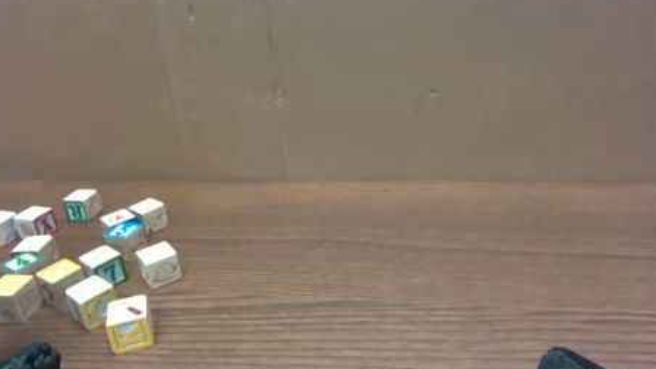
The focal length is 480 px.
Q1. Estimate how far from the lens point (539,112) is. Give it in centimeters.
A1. approx. 56.7 cm

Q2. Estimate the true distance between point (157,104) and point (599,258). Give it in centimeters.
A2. approx. 55.4 cm

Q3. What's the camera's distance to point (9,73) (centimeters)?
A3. approx. 67.5 cm

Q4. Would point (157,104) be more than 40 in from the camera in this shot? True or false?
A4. false

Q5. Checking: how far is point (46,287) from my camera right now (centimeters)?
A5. approx. 41.4 cm

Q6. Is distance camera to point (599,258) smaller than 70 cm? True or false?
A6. true

